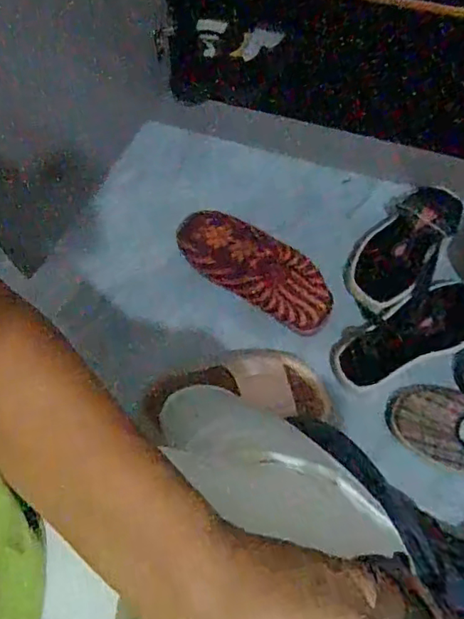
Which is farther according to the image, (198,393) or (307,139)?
(307,139)

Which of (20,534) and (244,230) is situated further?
(244,230)

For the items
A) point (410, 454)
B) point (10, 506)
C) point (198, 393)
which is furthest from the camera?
point (410, 454)

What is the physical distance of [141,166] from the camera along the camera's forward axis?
823mm

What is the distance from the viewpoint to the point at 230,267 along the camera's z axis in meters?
0.726

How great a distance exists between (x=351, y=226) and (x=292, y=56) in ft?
0.904

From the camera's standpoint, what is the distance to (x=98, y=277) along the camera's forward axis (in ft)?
2.553

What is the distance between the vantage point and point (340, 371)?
2.461 feet

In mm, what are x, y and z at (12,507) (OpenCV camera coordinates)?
(-118, 101, 294)

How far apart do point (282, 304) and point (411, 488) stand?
24.9 cm

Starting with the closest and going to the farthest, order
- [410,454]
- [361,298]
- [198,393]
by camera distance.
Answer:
[198,393], [410,454], [361,298]

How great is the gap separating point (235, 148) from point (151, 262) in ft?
0.790

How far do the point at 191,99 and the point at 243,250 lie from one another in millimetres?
273

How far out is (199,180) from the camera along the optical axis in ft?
2.734

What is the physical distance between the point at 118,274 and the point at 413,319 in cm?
41.5

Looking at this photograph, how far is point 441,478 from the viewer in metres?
0.713

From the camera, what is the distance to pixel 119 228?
0.806 meters

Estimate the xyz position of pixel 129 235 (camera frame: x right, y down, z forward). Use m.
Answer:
(-0.161, -0.121, 0.809)

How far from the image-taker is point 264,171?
0.850 metres

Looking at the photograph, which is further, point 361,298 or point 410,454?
point 361,298

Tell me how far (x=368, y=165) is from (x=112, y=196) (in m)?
0.412

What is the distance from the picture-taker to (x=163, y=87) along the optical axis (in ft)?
2.522

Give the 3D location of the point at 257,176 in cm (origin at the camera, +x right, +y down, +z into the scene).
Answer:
(4.1, -22.2, 84.7)
